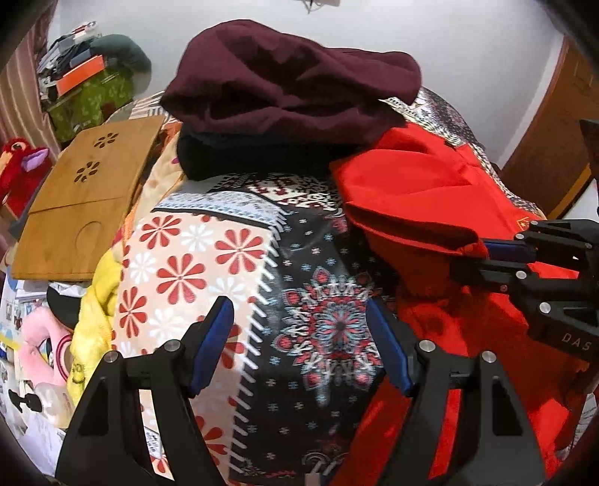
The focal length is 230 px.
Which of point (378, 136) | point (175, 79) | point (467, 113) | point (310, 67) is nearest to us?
point (175, 79)

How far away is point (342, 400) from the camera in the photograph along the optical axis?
0.439 ft

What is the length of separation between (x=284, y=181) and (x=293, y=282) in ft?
0.435

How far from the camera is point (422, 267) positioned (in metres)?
0.139

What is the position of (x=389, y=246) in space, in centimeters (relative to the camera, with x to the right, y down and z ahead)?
(6.2, 0.3, 15.4)

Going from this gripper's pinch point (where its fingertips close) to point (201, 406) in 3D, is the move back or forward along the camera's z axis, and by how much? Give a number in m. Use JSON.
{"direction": "back", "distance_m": 0.023}

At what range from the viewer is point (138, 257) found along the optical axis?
153 millimetres

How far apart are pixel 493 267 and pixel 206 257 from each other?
0.639ft

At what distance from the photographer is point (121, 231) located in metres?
0.189

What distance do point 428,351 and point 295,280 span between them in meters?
0.124

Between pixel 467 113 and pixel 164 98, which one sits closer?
pixel 164 98

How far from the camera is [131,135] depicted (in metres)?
0.418

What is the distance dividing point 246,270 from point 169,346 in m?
0.104

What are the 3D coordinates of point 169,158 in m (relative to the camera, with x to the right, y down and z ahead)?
(-0.236, -0.152, 0.347)

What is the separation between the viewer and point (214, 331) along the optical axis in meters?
0.087

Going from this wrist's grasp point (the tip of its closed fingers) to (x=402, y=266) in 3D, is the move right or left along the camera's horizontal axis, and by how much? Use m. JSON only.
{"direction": "right", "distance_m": 0.072}

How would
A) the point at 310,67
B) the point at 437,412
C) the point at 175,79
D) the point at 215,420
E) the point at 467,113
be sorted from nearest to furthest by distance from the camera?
the point at 437,412 < the point at 215,420 < the point at 175,79 < the point at 310,67 < the point at 467,113

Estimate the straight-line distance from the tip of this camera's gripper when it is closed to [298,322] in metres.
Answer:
0.042

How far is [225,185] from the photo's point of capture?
0.784 feet

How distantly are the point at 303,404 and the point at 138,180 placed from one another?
17.75 inches

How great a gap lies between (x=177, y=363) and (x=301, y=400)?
106 millimetres

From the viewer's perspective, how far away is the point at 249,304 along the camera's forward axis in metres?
0.160

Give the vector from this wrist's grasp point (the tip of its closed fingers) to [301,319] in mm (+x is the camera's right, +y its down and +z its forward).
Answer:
(1, 23, 36)

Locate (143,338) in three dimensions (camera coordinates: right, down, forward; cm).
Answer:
(-11.0, 6.7, 12.4)

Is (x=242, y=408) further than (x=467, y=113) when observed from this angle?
No

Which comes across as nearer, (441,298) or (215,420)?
(215,420)

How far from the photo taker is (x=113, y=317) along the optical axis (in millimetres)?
141
